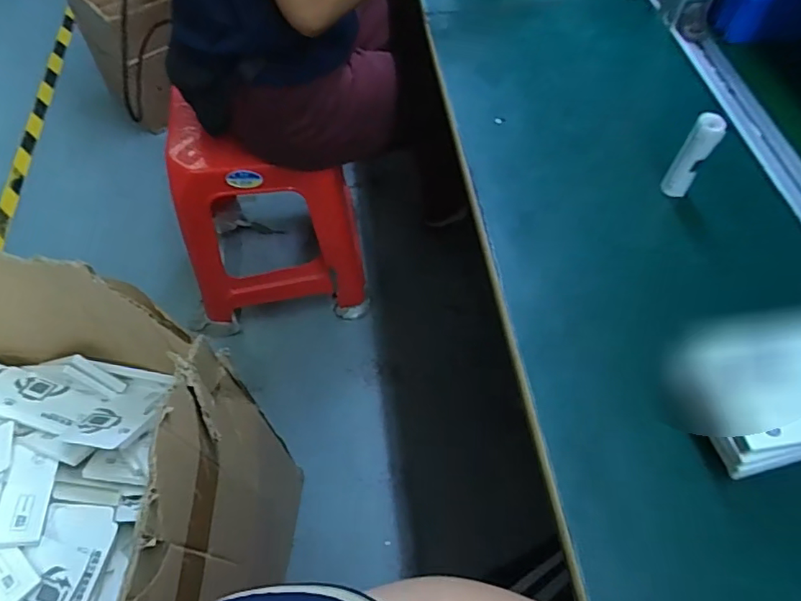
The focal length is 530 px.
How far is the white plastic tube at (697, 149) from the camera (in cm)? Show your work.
Endpoints: (718, 114), (670, 197)
Real size ≈ 9.0 cm
Size in the image = √((718 - 670)² + (197 - 114)²) = 96 px
Depth = focal length · real size / size in the image = 530 · 9.0 / 96 = 49.7 cm
